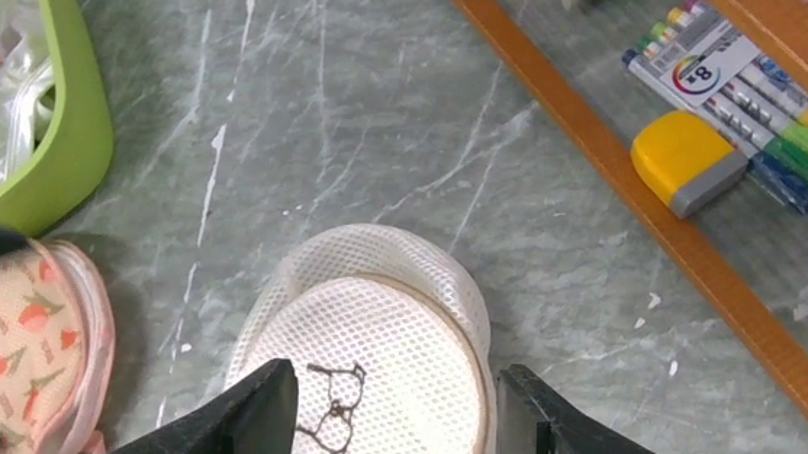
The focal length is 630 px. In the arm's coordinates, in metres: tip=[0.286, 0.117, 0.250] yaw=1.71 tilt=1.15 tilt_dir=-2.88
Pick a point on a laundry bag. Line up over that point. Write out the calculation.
Laundry bag: pixel (369, 312)
Where the gripper would land: (527, 431)
Offset right in the image: about -0.079 m
Offset up in the image: about 0.065 m
Image right, in the arm's axes = (cos(yaw), sin(yaw)) = (cos(1.71), sin(1.71)) = (-0.139, 0.990)
Image up, in the arm's axes = (-sin(yaw), cos(yaw)) = (-0.990, -0.139)
Move = offset right * image right + offset up * image up = -0.079 * (-0.139, 0.990) + 0.065 * (-0.990, -0.139) = (-0.053, -0.087) m
Target = tip + move = (0.286, 0.117) + (-0.053, -0.087) = (0.233, 0.030) m
Length of the move = sqrt((-0.053)^2 + (-0.087)^2) = 0.102 m
Already lined up (within 0.02 m)? 0.102 >= 0.02, so no
